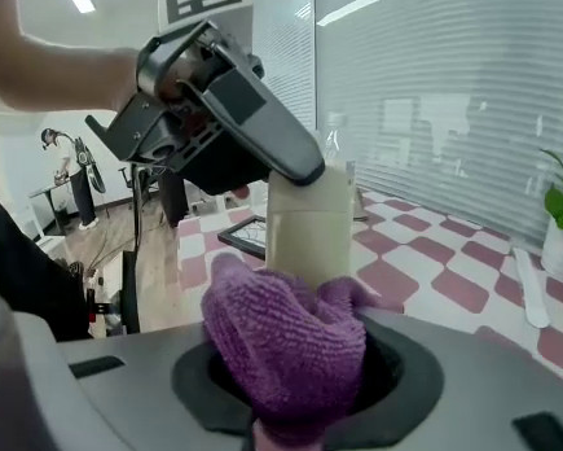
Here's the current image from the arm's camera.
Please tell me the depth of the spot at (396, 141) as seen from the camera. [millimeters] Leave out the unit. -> 508
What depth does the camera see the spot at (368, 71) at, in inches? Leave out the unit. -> 19.5
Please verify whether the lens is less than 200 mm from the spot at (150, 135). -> Yes.
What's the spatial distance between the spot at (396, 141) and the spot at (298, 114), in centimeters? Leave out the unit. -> 55.7
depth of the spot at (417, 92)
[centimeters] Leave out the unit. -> 39.1
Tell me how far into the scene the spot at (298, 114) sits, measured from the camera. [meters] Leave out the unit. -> 0.887
